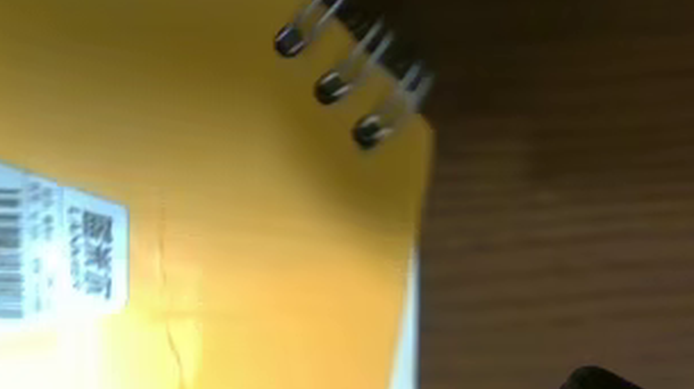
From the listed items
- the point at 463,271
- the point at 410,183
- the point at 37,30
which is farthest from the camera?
the point at 463,271

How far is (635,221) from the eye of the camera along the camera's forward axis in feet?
0.48

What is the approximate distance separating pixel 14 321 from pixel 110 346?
0.048 feet

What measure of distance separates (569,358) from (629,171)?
0.126ft

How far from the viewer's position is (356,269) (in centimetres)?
11.2

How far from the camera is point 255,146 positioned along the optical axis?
0.332 ft

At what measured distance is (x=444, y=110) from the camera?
0.13m

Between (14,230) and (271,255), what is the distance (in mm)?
37

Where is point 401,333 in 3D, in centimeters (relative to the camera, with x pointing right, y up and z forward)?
(0.8, -2.2, 12.1)

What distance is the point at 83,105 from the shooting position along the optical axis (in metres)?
0.09

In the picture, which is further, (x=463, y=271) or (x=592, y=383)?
(x=463, y=271)

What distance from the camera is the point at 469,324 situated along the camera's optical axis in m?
0.15

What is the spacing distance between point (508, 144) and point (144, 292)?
0.220 feet

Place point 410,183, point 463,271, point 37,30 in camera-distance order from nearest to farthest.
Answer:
point 37,30, point 410,183, point 463,271

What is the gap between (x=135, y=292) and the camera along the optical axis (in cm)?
10.5

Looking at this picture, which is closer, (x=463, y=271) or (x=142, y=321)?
(x=142, y=321)

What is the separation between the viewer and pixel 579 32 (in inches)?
5.07

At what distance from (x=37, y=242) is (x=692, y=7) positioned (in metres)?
0.11

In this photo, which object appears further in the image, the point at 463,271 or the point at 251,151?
the point at 463,271

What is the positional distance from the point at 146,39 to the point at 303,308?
1.81 inches

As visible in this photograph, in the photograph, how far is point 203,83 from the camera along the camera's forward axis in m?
0.10

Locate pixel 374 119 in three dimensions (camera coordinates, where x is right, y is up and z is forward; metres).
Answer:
(0.003, 0.011, 0.107)

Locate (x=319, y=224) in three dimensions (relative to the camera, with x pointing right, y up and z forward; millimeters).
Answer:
(-4, -4, 107)
